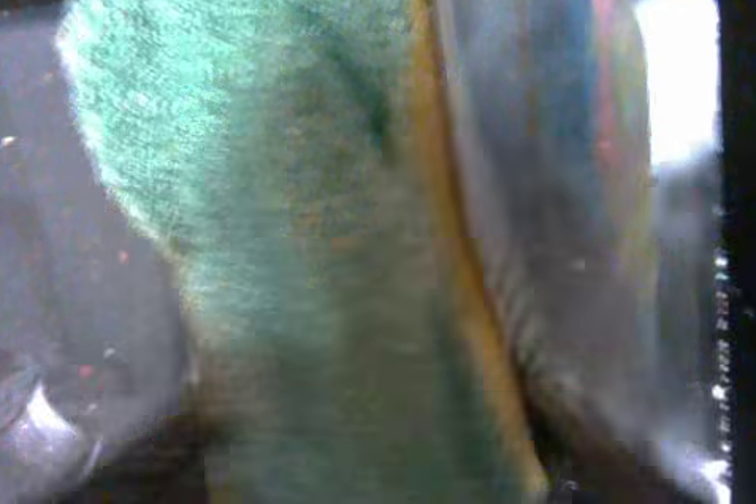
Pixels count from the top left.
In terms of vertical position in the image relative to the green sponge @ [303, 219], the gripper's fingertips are further down.
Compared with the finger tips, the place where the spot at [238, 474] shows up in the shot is lower.
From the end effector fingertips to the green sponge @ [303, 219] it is 3.8cm.
